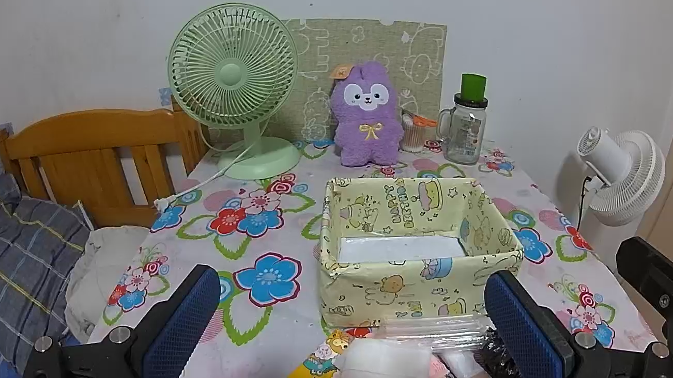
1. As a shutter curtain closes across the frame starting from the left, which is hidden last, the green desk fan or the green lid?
the green lid
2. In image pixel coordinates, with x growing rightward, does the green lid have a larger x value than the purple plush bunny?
yes
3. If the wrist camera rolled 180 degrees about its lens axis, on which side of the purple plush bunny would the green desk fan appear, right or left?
right
